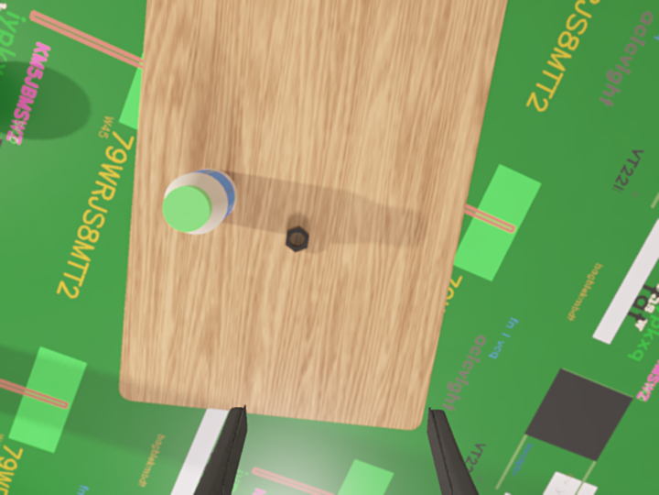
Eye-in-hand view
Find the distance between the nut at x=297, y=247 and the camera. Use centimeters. 42.3 cm
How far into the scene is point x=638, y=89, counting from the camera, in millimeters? 421 mm
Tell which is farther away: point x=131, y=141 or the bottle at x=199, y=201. Point x=131, y=141
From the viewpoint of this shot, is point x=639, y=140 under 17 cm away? Nope
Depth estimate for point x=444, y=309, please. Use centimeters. 45.1 cm
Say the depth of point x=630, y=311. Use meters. 0.462 m
